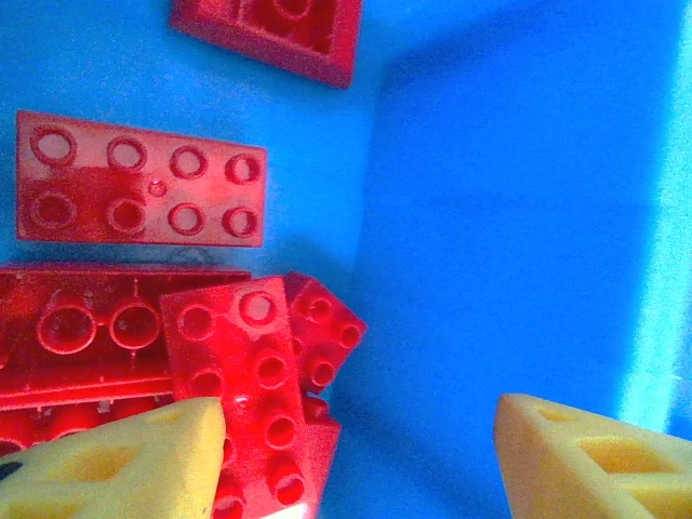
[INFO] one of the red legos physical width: 3.1 centimeters
